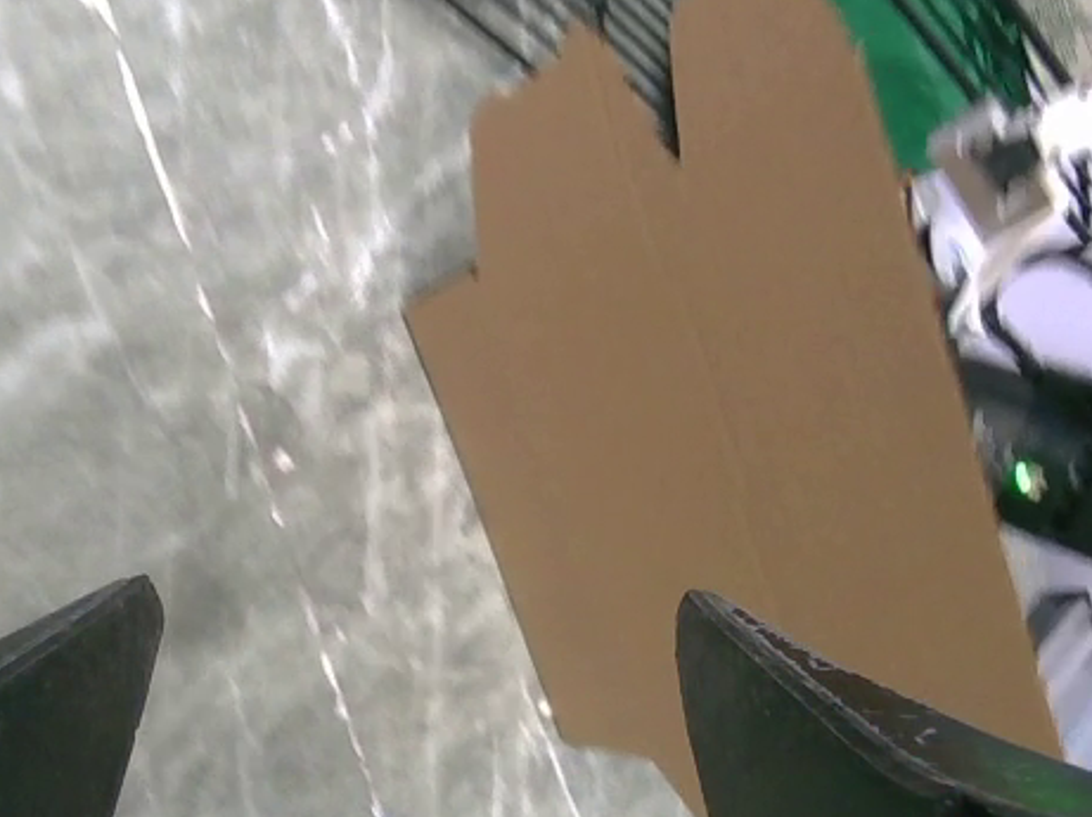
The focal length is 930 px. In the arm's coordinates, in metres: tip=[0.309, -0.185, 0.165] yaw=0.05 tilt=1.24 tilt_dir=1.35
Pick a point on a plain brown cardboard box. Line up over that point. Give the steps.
Plain brown cardboard box: at (685, 361)
Spot straight below the gripper: (116, 666)
Gap right in the image ≈ 0.103 m
Gap up in the image ≈ 0.079 m
Image right, in the arm's axes = (cos(yaw), sin(yaw)) = (cos(0.05), sin(0.05)) = (0.999, 0.050)
Image up, in the arm's axes = (-sin(yaw), cos(yaw)) = (-0.050, 0.999)
Move = gap right × image right + gap up × image up = 0.103 × (0.999, 0.050) + 0.079 × (-0.050, 0.999) = (0.099, 0.084) m
Target = tip + move = (0.309, -0.185) + (0.099, 0.084) = (0.408, -0.101) m
Distance to move = √(0.099² + 0.084²) = 0.130 m
Lined up before the move (within 0.02 m)? 0.130 ≥ 0.02, so no
